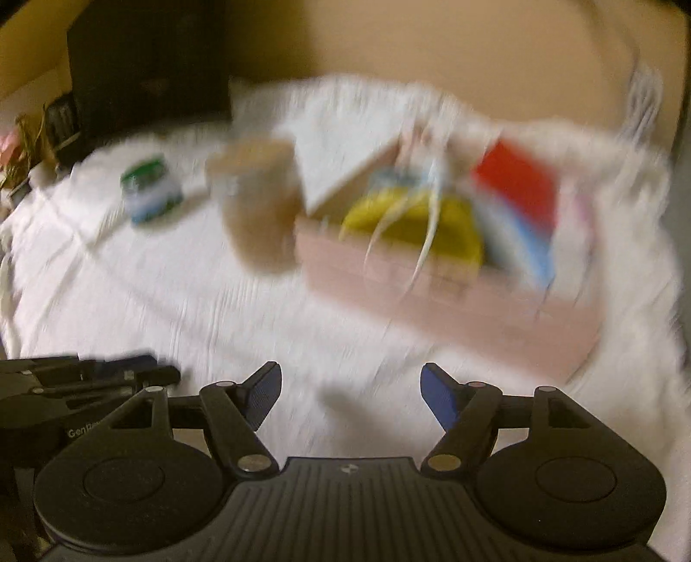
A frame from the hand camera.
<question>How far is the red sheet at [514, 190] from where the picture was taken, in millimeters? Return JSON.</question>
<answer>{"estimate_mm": 194}</answer>
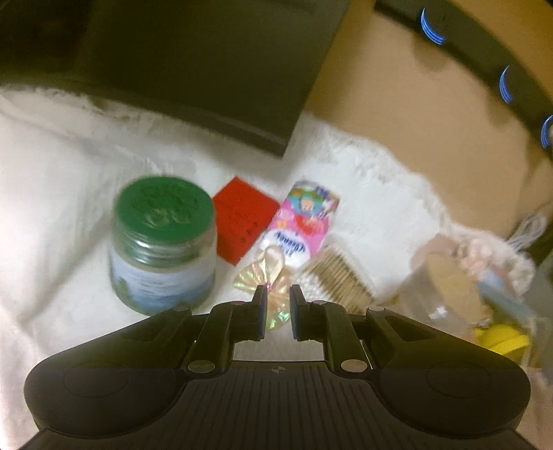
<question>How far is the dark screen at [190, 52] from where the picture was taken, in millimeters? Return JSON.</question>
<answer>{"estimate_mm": 204}</answer>
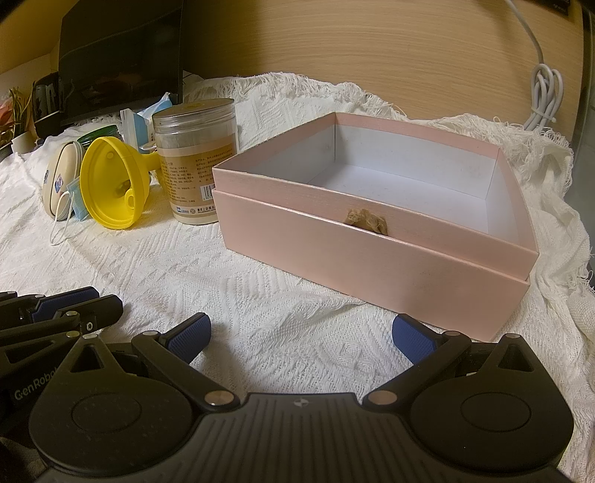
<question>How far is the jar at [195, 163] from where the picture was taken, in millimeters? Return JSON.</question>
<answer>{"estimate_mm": 205}</answer>
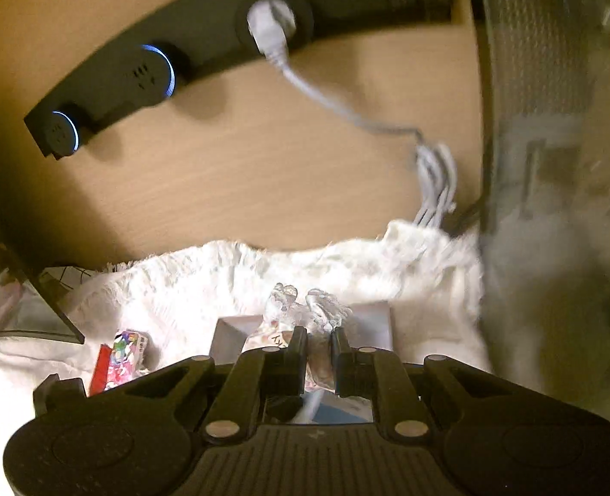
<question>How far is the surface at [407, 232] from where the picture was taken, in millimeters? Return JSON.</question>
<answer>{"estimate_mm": 321}</answer>
